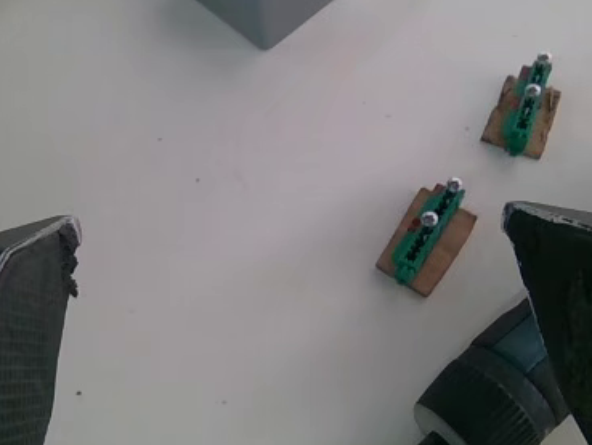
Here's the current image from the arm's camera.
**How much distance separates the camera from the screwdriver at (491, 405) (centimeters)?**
Somewhere near 20.2 cm.

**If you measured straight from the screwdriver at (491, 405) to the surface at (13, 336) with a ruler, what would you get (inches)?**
Approximately 6.5 in.

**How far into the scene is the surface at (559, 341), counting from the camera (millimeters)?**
Its depth is about 92 mm.

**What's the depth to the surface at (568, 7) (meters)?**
The surface at (568, 7) sits about 0.320 m away.

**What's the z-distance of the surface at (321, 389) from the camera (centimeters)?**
Estimated at 25.1 cm.

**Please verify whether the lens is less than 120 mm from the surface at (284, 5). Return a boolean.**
False

